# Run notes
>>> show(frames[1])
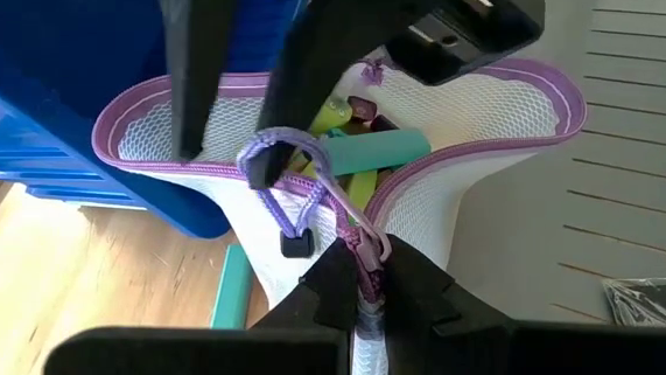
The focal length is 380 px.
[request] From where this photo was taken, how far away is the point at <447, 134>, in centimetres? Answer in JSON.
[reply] {"estimate_cm": 19.6}
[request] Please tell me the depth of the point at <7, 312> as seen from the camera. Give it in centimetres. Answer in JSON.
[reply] {"estimate_cm": 34.5}
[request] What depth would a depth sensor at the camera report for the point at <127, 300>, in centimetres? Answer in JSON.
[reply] {"estimate_cm": 33.0}
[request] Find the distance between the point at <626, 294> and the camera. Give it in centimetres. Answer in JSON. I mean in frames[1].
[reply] {"estimate_cm": 26.5}
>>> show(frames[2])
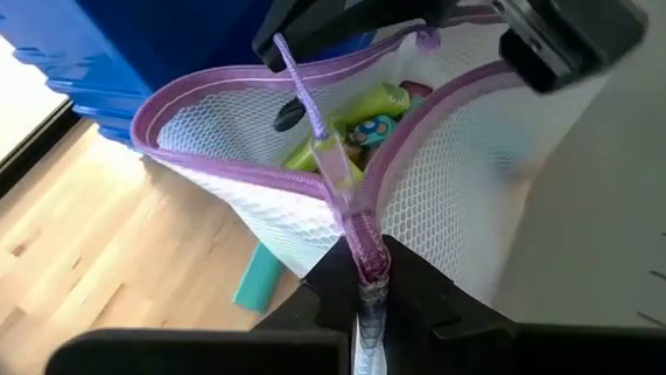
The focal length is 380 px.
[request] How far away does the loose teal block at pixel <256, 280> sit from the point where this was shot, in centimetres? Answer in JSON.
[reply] {"estimate_cm": 28.8}
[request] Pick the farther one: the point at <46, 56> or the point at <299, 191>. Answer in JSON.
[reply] {"estimate": "point at <46, 56>"}
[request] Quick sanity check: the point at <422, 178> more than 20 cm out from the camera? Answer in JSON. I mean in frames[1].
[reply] {"estimate": false}
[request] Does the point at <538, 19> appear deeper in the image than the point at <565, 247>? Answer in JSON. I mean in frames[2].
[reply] {"estimate": false}
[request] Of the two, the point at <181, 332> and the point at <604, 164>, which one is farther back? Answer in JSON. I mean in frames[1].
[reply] {"estimate": "point at <604, 164>"}
